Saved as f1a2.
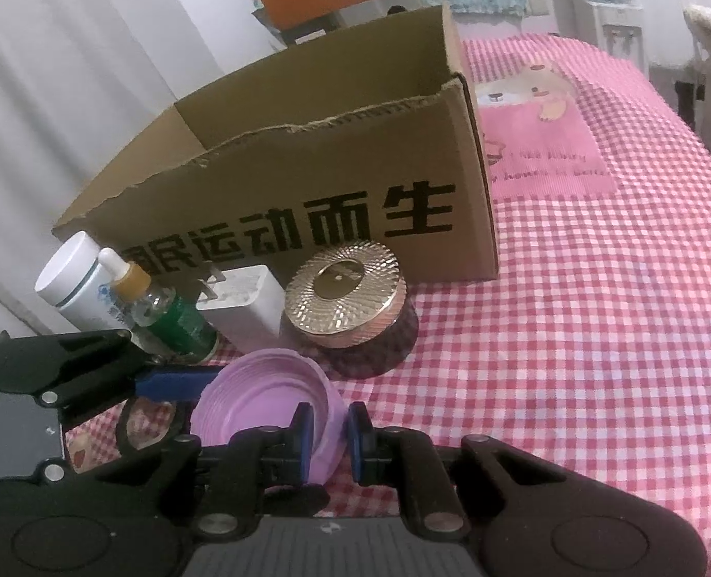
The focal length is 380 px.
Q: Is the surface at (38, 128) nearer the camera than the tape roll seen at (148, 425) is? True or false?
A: false
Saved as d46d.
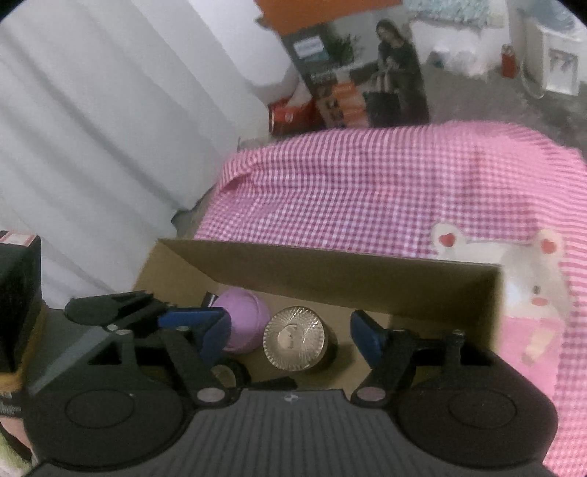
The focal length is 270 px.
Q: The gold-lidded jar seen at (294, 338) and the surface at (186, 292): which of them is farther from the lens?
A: the surface at (186, 292)
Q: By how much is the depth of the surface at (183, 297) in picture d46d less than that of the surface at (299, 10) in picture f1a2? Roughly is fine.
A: 600 millimetres
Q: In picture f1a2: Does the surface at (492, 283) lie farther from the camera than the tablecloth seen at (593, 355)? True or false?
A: true
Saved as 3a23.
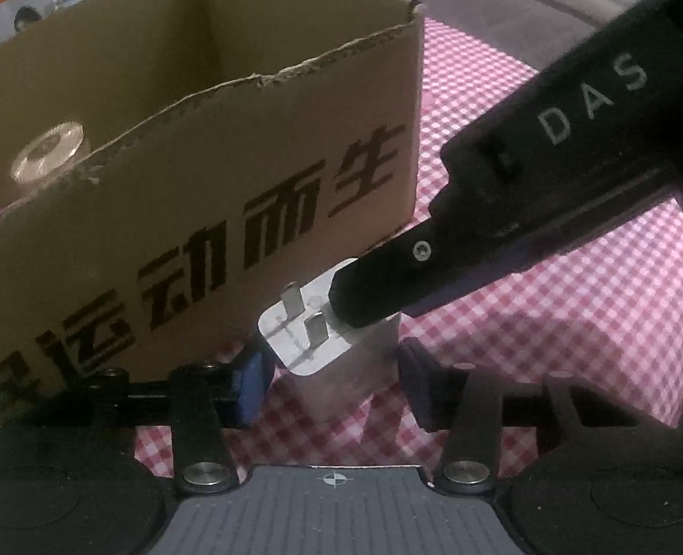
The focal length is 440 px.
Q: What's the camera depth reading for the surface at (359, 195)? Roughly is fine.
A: ~172 millimetres
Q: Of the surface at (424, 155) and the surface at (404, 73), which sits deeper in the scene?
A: the surface at (424, 155)
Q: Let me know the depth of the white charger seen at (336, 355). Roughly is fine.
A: ~122 millimetres
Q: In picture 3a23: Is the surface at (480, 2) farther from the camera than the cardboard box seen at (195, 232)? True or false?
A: true
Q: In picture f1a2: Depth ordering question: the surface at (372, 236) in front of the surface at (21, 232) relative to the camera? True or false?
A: true
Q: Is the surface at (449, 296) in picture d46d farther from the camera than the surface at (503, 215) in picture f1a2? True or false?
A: false
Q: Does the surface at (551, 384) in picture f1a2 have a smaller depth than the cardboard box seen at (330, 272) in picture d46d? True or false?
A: true
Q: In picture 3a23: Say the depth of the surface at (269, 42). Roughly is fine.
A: ~219 millimetres
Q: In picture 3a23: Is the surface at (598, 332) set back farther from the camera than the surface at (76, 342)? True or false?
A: true
